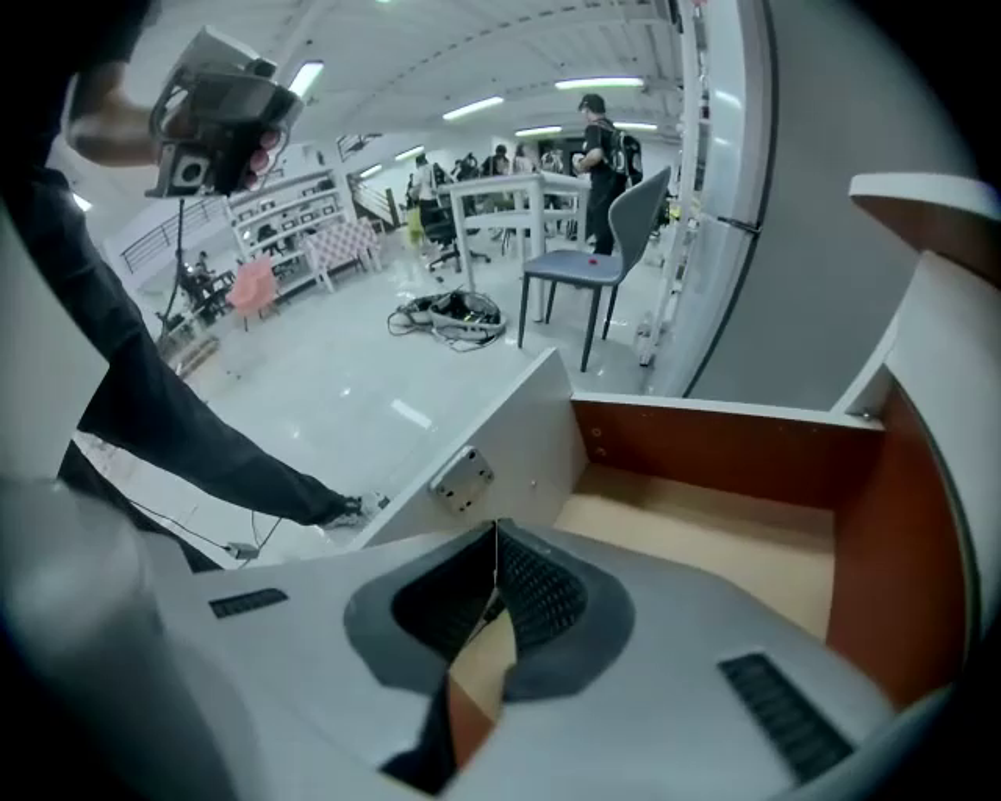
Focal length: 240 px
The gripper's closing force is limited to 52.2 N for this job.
Input: Is the item at (457, 477) more than 80 mm in width? (Y/N)
Output: N
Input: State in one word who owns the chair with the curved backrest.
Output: unknown
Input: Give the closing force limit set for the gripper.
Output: 52.2 N
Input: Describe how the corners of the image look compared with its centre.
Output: dark, heavily vignetted
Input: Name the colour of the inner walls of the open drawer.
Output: reddish brown
